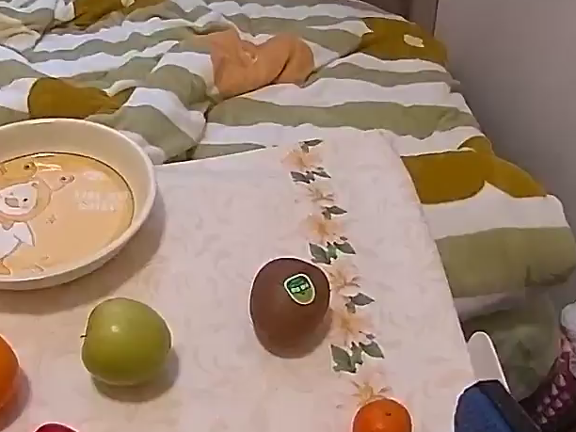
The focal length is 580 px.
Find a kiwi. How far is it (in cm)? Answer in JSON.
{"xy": [289, 296], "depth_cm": 36.8}
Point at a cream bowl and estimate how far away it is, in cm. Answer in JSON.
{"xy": [27, 138], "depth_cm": 51.7}
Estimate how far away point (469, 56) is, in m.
1.238
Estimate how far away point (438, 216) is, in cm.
65.4
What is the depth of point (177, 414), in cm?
34.4
